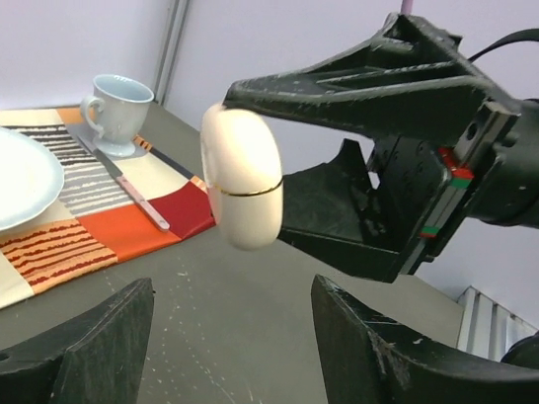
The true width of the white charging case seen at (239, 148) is 2.5 centimeters.
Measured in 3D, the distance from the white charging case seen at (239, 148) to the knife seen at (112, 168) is 47.0 centimeters.
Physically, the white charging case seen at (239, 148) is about 4.6 centimeters in length.
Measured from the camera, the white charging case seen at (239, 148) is 11.5 centimeters away.
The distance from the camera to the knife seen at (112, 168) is 54.8 centimeters.
